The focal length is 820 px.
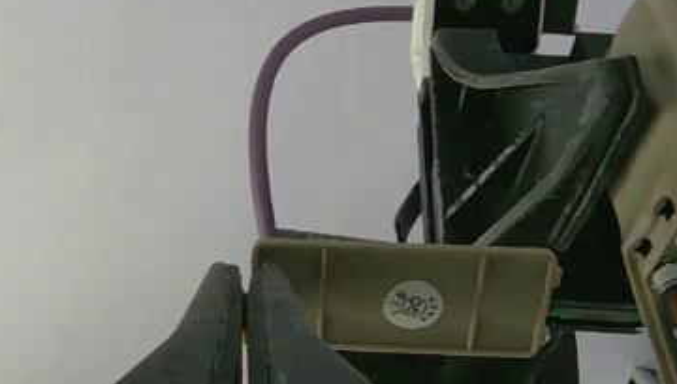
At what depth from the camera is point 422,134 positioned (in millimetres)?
285

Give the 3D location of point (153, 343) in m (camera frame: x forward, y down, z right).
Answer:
(0.752, 0.142, -0.175)

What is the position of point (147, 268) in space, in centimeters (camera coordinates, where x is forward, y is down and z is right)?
(73.4, 7.0, -17.6)

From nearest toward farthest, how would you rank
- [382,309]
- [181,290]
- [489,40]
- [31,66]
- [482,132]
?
1. [382,309]
2. [482,132]
3. [489,40]
4. [31,66]
5. [181,290]

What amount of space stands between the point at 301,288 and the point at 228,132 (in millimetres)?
566

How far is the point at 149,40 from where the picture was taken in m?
0.686

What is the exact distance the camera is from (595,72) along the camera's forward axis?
0.598 feet

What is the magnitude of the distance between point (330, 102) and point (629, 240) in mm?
534

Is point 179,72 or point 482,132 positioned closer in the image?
point 482,132

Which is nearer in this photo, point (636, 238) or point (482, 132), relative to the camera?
point (636, 238)

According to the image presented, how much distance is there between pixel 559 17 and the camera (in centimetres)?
32.0

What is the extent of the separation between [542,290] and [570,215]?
4.9 cm

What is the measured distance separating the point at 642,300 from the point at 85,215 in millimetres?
619

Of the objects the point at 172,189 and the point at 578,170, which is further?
the point at 172,189

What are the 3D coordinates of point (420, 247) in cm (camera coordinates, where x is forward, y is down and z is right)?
(15.2, 1.0, 1.4)

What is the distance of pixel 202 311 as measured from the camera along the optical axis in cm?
11.5

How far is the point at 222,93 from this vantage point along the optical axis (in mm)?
699

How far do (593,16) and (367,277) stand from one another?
601mm

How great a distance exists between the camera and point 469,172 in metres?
0.251

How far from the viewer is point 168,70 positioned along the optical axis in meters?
0.692

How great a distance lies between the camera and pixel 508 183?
0.226m

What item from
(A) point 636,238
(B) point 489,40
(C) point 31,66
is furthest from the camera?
(C) point 31,66

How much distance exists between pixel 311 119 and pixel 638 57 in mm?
529
